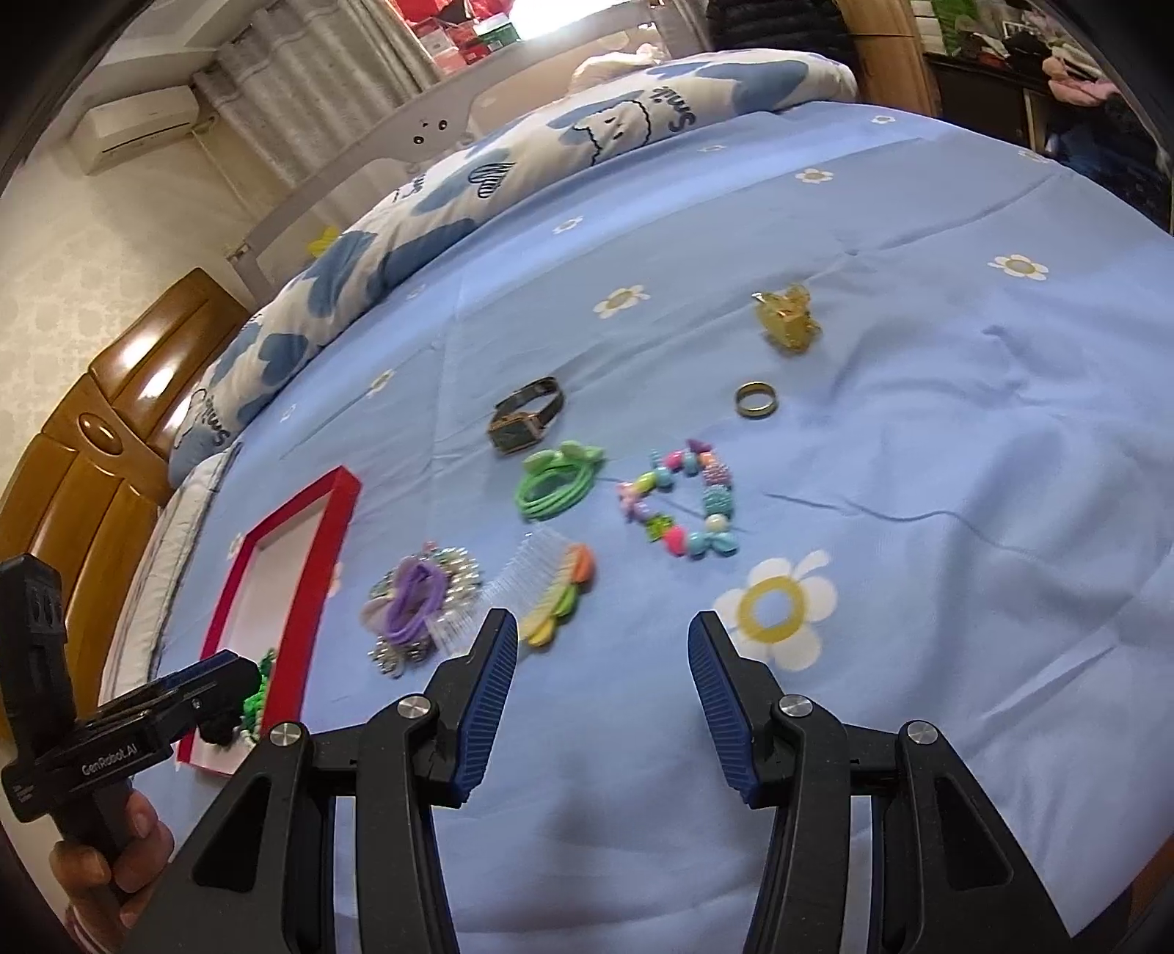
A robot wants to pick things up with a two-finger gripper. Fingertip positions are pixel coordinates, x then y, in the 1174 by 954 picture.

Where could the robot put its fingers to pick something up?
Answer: [[380, 643], [480, 558]]

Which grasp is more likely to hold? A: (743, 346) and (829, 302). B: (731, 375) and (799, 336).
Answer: A

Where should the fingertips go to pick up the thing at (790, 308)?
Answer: [[756, 340], [818, 307]]

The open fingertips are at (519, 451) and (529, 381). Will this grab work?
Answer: Yes

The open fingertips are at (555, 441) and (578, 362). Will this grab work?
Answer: No

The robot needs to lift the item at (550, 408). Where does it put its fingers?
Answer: [[492, 454], [559, 375]]

